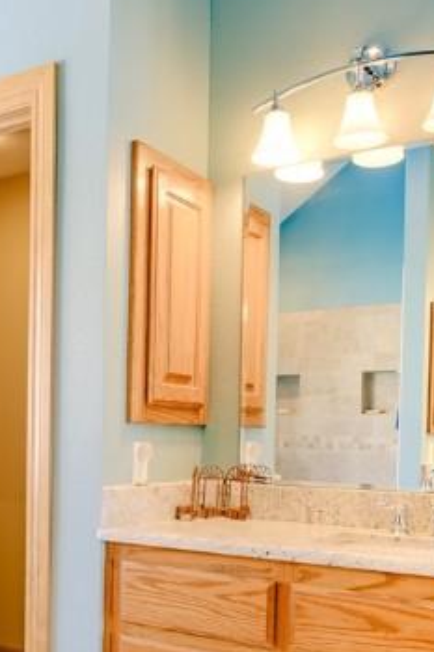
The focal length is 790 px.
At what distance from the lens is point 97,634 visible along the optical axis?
1982mm

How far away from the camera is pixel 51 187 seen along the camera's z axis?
7.21 feet

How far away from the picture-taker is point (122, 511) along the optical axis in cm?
209

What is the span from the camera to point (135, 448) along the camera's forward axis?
2.19m

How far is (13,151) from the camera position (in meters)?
3.86

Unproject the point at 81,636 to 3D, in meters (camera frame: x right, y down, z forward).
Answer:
(-0.36, 0.83, 2.01)

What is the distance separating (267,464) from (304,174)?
89cm

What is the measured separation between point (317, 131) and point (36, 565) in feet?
5.00

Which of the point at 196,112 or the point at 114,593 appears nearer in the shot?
the point at 114,593

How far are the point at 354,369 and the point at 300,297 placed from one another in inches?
11.3

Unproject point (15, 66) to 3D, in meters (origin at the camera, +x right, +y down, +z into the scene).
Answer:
(-0.57, -0.71, 2.33)

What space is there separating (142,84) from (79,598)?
56.2 inches

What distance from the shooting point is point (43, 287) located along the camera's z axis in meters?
2.16

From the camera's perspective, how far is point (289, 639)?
175 cm

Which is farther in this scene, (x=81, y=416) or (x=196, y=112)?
(x=196, y=112)

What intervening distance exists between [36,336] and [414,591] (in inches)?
46.6

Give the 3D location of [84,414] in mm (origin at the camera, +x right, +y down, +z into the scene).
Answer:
(-353, 235, 2083)

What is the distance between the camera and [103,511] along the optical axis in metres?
2.03

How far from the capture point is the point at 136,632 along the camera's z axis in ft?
6.39

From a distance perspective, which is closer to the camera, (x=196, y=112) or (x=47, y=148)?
(x=47, y=148)

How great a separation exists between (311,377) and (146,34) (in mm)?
1080
